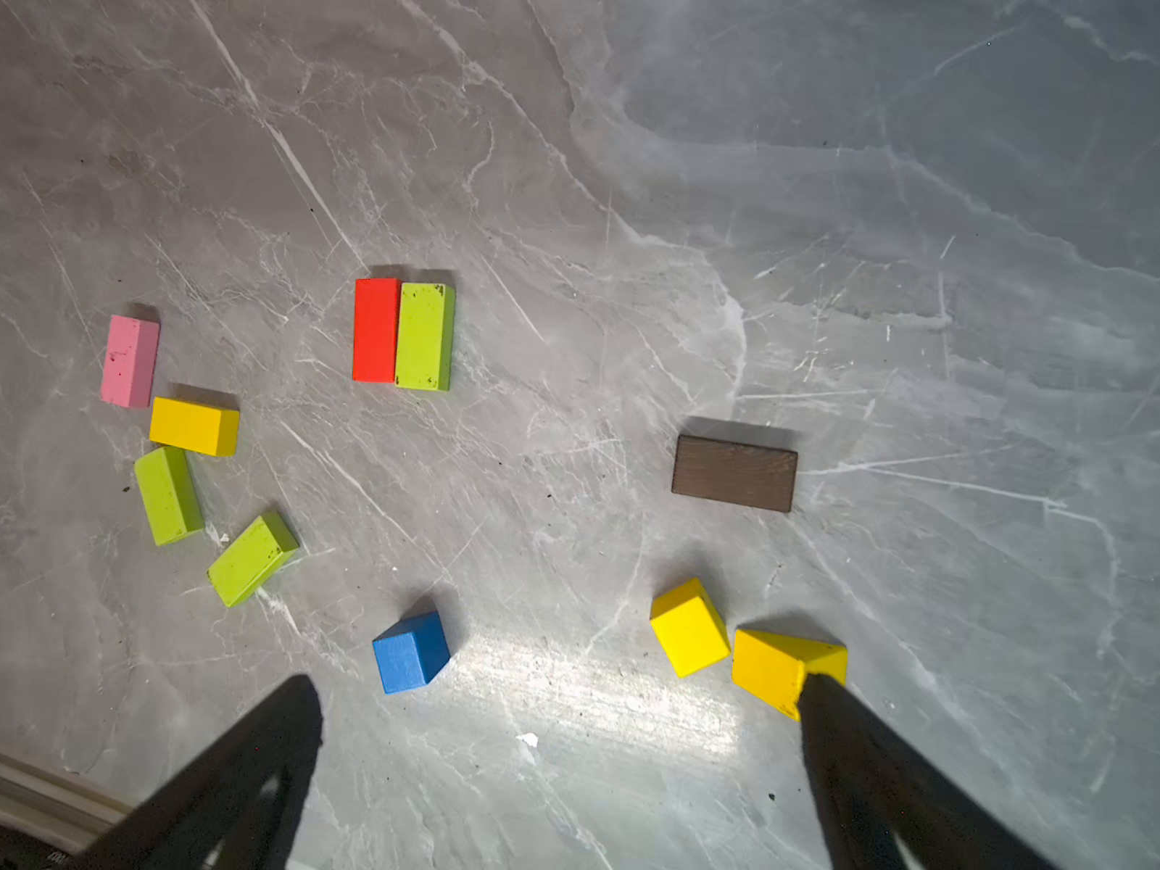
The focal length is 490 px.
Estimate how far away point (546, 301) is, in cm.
29.3
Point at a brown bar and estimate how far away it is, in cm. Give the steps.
Position in the image: (721, 469)
Opposite edges: (674, 464), (794, 482)
Span in the image = sqrt((794 - 674)^2 + (482 - 464)^2) = 121 px
Real span ≈ 6.0 cm
Depth = focal length * real span / span in the image = 490 * 6.0 / 121 = 24.3 cm
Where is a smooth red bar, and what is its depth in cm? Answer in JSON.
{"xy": [378, 291], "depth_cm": 30.3}
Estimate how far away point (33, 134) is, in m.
0.397
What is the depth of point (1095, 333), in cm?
23.0
